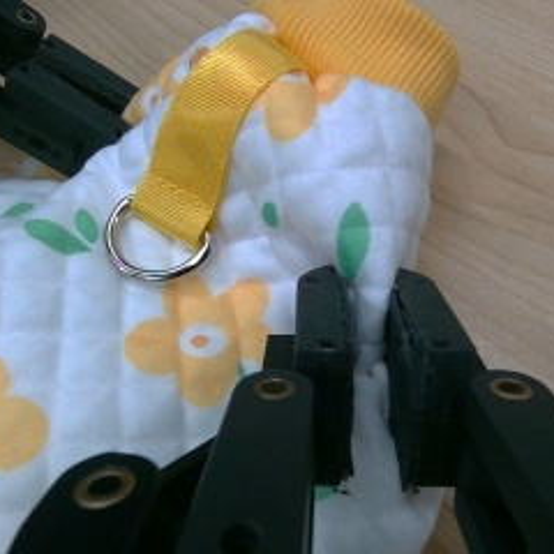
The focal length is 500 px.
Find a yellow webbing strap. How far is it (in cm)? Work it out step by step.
Pixel: (215, 114)
Edge pixels: (154, 229), (263, 36)
Apparent size = sqrt((263 - 154)**2 + (229 - 36)**2) = 222 px
Real size ~ 4.1 cm
Depth = focal length * real size / apparent size = 500 * 4.1 / 222 = 9.2 cm
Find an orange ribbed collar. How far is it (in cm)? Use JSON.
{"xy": [361, 40], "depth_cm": 9.6}
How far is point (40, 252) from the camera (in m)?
0.088
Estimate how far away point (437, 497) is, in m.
0.085
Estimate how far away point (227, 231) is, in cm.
9.7
